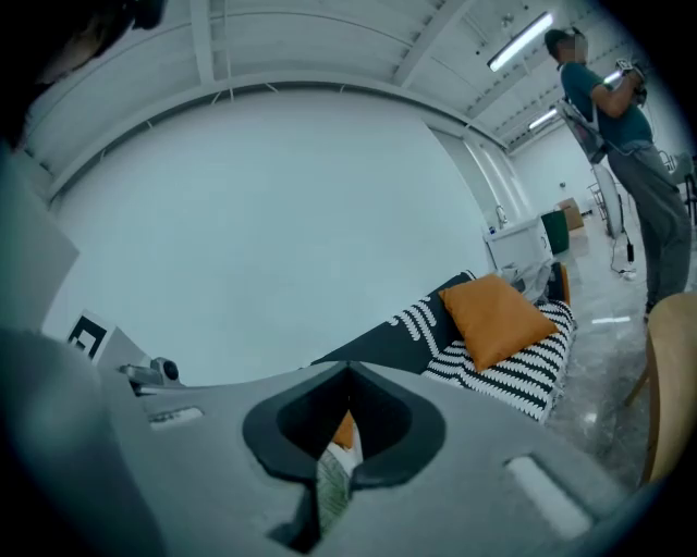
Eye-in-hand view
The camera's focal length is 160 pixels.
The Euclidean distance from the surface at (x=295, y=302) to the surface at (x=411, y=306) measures 0.595 m.
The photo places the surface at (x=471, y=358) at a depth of 0.590 m.
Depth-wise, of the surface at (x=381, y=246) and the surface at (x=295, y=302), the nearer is the surface at (x=295, y=302).
